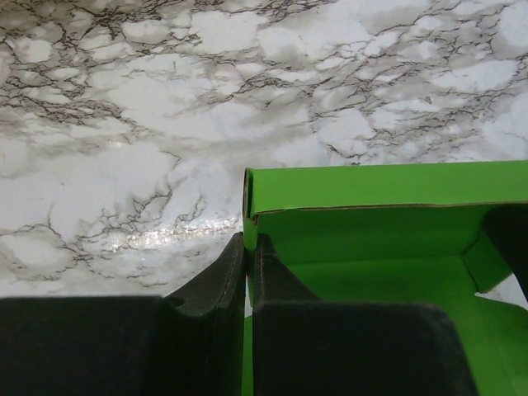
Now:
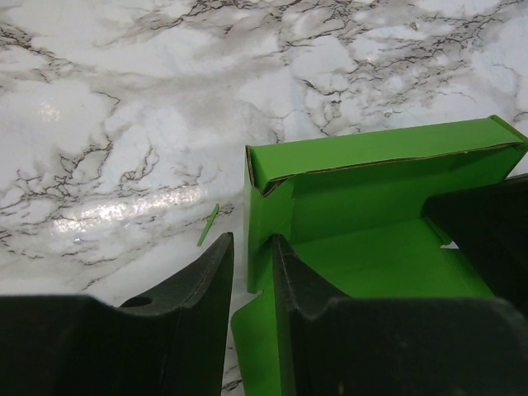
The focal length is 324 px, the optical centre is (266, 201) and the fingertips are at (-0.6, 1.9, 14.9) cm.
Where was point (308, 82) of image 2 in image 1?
[332, 147]
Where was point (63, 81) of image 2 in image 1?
[141, 142]
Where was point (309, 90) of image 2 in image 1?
[333, 153]
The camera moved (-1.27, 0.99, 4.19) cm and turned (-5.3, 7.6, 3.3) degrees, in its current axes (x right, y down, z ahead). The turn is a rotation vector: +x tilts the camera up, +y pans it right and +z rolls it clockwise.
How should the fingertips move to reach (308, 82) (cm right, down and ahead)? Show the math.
Same point in image 1: (332, 147)
Lens distortion: small
Without the rotation = (332, 147) rotated by (5.3, -7.6, -3.3) degrees = (285, 114)
Disparity in y = 114 - 82 = 32 px
Pixels from centre = 114 - 201 = -87 px
Depth = (focal length * move down - pixels from centre * move ahead) / disparity = (324 * 0.99 - (-87) * 4.19) / 32 = (320.76 - (-364.53)) / 32 = 685.29 / 32 = 21.4 cm
Right of the camera = (x - centre x) * depth / focal length = (308 - 266) * 21.4 / 324 = 2.8 cm
Down from the camera = (y - centre y) * depth / focal length = (82 - 201) * 21.4 / 324 = -7.9 cm
From the fingertips = (right, down, depth) - fingertips = (2.8, -7.9, 21.4) - (-0.6, 1.9, 14.9) = (3.4, -9.8, 6.5) cm
Between the fingers? no
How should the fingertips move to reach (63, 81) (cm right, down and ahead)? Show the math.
Same point in image 1: (141, 142)
Lens distortion: small
Without the rotation = (141, 142) rotated by (5.3, -7.6, -3.3) degrees = (81, 115)
Disparity in y = 115 - 81 = 34 px
Pixels from centre = 115 - 201 = -86 px
Depth = (focal length * move down - pixels from centre * move ahead) / disparity = (324 * 0.99 - (-86) * 4.19) / 34 = (320.76 - (-360.34)) / 34 = 681.1 / 34 = 20.0 cm
Right of the camera: about -12.7 cm
Down from the camera: about -7.6 cm
From the fingertips = (right, down, depth) - fingertips = (-12.7, -7.6, 20.0) - (-0.6, 1.9, 14.9) = (-12.1, -9.5, 5.1) cm
Between the fingers? no
